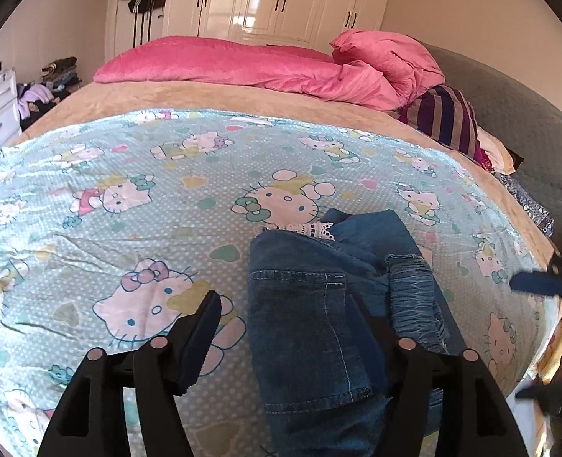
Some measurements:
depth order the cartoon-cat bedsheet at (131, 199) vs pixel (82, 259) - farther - The cartoon-cat bedsheet at (131, 199).
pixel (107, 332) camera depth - 13.5 cm.
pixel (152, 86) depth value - 63.8 cm.
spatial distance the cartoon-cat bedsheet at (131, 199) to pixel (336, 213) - 24.0 cm.
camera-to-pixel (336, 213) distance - 24.7 cm.
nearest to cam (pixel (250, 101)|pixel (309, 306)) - Pixel (309, 306).
